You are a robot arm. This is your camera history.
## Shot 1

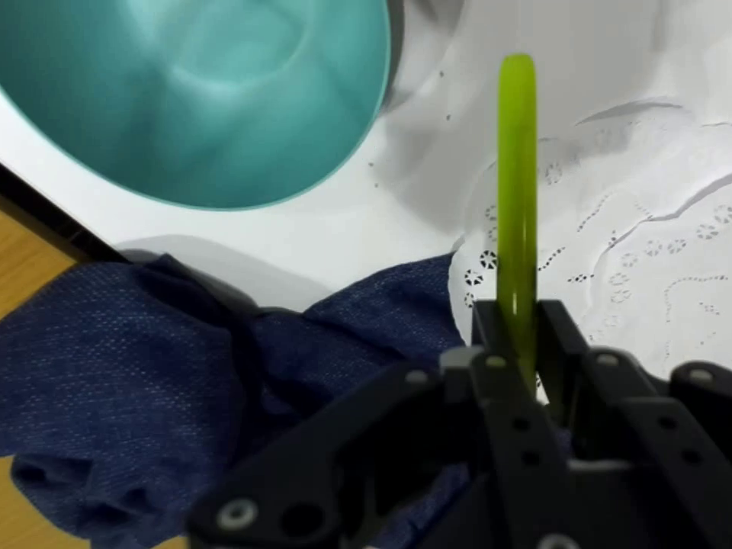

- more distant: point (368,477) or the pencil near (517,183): pencil near (517,183)
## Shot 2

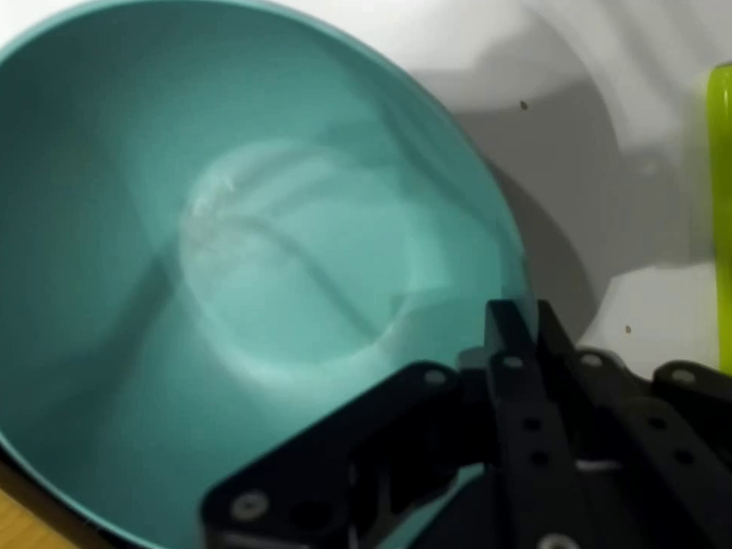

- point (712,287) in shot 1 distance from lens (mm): 404
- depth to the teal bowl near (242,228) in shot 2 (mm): 211
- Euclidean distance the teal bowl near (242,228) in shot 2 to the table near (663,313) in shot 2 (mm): 163
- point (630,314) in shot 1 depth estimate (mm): 424
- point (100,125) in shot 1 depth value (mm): 284
